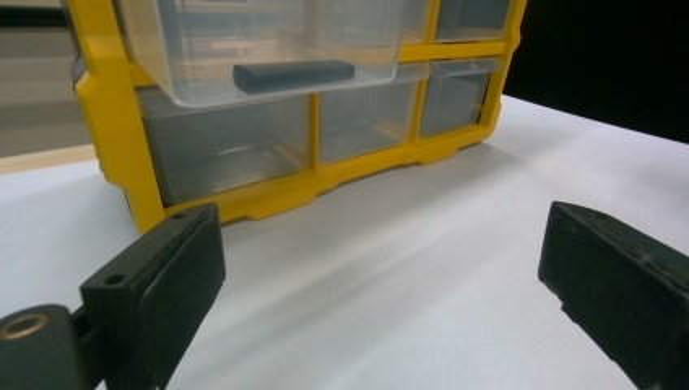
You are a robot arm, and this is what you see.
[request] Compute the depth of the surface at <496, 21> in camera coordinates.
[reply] around 36cm
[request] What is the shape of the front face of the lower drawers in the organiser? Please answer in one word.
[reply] Rectangular
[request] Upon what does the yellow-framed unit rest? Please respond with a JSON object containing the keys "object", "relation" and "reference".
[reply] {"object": "yellow-framed unit", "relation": "on", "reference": "white surface"}
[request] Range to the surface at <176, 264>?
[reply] around 7cm
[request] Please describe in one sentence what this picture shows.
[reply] A yellow-framed storage unit with clear plastic drawers, one of which is pulled open, stands on a white surface in front of the two dark jaws of a gripper.
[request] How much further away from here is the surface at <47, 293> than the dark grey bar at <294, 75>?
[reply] around 4cm
